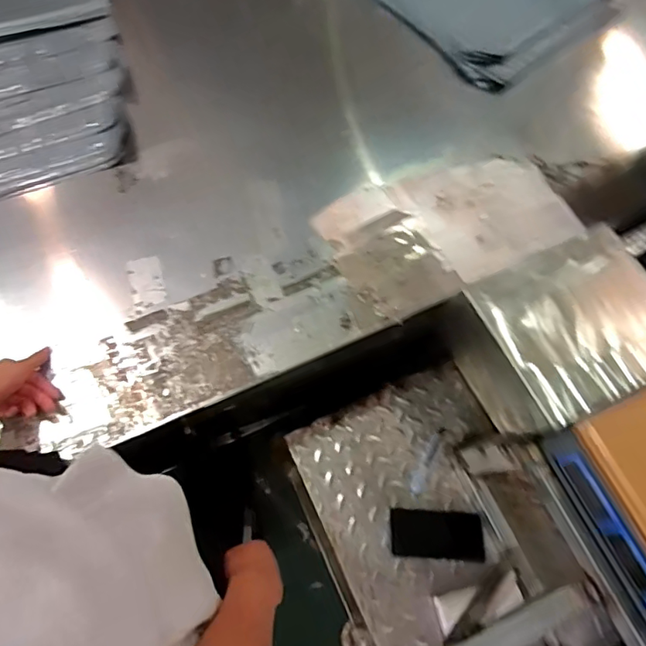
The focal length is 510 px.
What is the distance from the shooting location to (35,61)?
32.16 inches

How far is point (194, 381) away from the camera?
700 millimetres

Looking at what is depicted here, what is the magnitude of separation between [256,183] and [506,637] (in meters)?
0.685

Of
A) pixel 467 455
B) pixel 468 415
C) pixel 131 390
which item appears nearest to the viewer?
pixel 131 390

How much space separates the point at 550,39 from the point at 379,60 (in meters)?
0.364

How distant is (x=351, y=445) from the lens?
1003 millimetres

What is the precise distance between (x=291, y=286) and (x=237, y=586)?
1.255 feet

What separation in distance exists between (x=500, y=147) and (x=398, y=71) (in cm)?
42.1

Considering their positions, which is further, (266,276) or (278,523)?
(278,523)

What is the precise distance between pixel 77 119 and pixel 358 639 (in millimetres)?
1263

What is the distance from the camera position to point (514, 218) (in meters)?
0.832

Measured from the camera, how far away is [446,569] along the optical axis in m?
0.947

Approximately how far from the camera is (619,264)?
0.755 m

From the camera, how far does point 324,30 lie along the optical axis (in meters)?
1.053

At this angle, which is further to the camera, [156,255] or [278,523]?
[278,523]

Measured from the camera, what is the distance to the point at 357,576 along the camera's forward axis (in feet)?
3.084

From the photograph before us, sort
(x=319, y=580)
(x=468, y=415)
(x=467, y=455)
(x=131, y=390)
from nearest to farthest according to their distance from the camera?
1. (x=131, y=390)
2. (x=467, y=455)
3. (x=468, y=415)
4. (x=319, y=580)

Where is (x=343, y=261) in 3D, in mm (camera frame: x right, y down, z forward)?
(30, -95, 775)

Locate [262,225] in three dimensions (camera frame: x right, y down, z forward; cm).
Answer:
(-9.5, -15.3, 77.2)

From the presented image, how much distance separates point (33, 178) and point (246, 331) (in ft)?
1.423

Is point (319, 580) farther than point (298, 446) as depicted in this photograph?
Yes

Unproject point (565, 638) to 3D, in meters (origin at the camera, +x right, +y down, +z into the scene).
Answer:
(0.371, 0.485, 0.915)

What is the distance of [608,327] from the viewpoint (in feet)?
2.556
